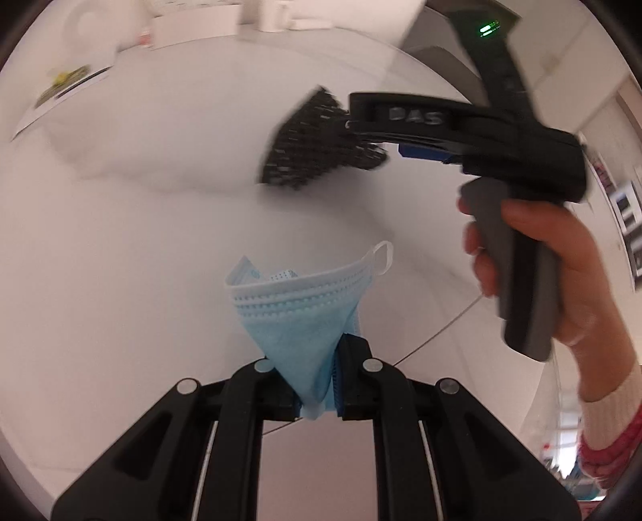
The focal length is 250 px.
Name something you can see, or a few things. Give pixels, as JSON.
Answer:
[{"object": "net", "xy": [316, 152]}]

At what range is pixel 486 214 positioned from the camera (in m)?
0.11

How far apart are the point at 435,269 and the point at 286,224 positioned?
0.16 metres

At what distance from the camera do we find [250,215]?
21.4 cm

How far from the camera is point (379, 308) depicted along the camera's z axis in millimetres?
213

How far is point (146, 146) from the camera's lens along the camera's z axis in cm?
21.2

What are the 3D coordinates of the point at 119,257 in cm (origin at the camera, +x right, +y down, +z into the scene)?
(-17.4, -0.5, 16.8)

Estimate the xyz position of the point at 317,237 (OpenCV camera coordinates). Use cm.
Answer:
(0.1, -2.3, 22.2)

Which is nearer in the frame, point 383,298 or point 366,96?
point 366,96

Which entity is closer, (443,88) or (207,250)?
(207,250)

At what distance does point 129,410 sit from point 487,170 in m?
0.28

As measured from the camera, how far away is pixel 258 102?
0.28 metres

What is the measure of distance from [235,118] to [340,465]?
379 mm

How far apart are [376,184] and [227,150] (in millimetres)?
169

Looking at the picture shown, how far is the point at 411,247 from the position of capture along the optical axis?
0.25 metres

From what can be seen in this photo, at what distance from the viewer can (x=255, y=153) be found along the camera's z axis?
24.1cm

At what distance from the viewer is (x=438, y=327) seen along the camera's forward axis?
22.2cm

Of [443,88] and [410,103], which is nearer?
[410,103]
